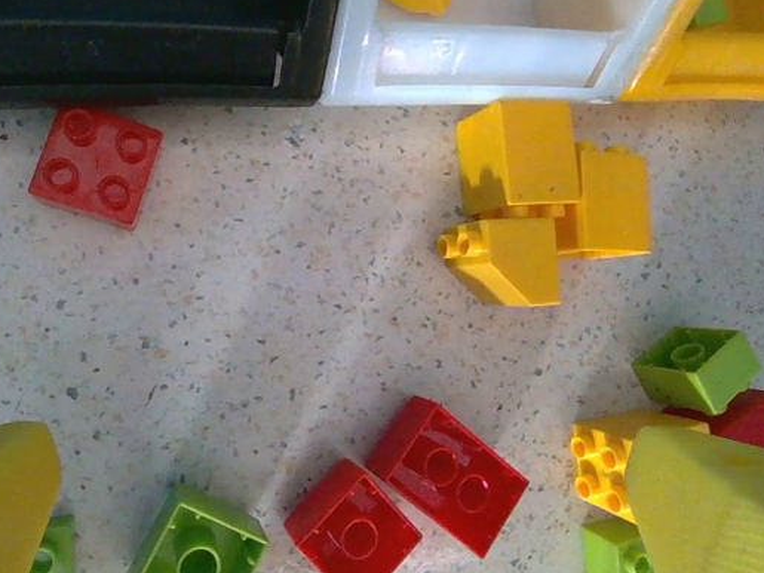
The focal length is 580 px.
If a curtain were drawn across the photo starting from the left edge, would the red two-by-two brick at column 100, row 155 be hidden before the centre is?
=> Yes.
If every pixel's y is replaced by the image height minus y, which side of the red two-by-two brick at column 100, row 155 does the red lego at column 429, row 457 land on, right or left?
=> Right.
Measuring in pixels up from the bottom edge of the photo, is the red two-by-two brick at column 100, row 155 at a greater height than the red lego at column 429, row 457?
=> Yes.
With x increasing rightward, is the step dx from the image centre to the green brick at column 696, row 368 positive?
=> Yes.
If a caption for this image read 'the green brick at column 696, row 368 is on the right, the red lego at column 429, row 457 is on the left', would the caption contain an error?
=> No.
